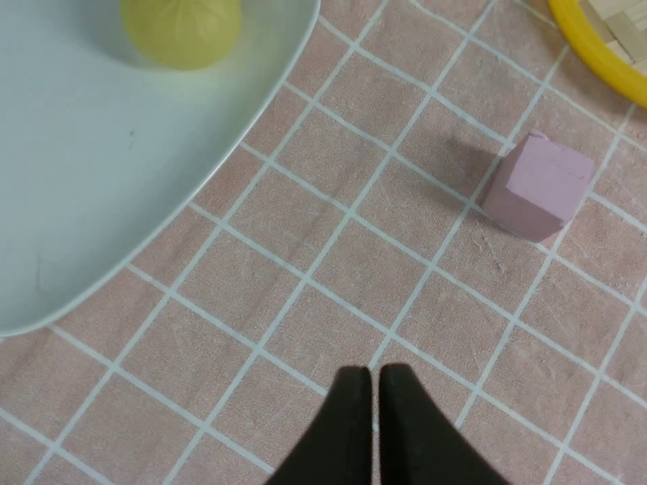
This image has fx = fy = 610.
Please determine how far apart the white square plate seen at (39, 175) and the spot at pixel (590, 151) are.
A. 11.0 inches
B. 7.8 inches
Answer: A
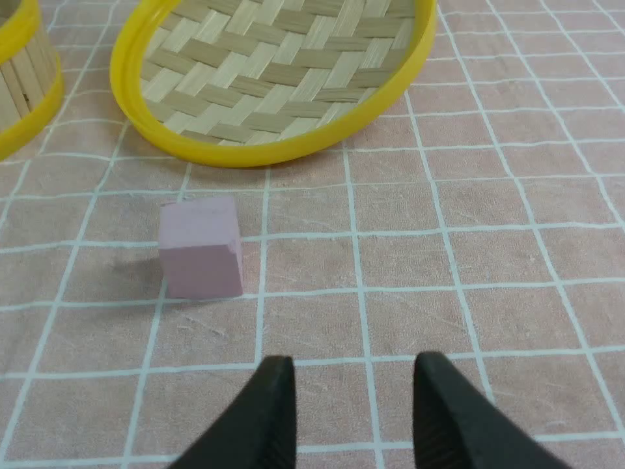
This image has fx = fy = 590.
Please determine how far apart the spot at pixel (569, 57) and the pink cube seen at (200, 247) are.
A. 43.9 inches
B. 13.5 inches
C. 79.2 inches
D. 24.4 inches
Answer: B
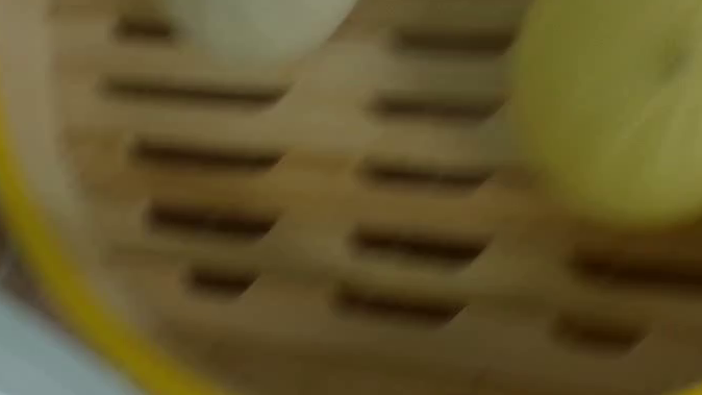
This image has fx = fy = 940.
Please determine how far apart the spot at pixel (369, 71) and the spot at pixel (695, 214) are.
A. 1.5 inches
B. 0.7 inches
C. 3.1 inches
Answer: C
